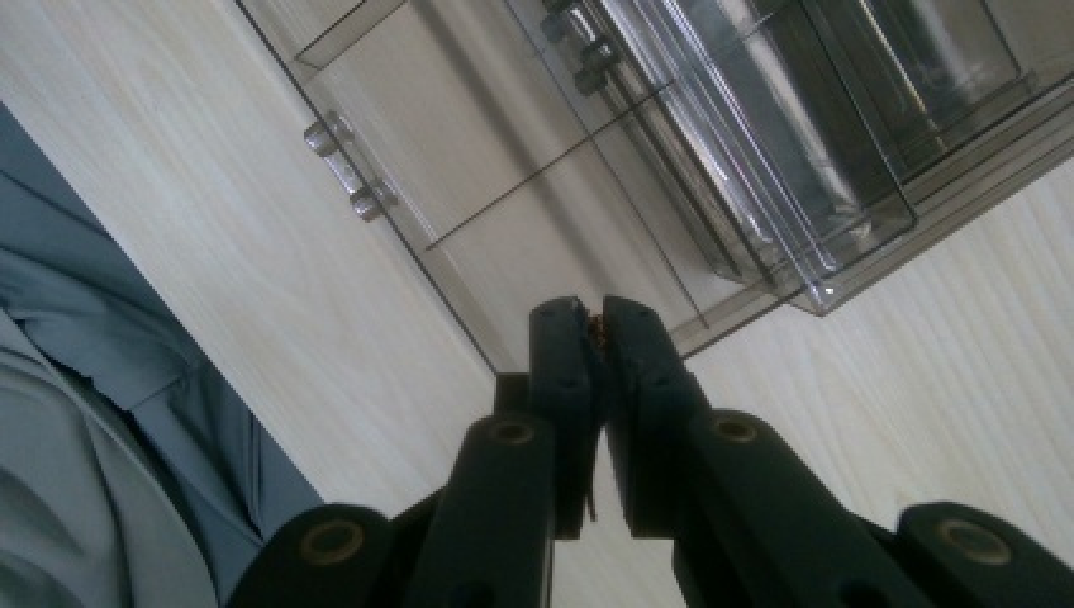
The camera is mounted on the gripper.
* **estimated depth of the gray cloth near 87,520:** 0.30 m.
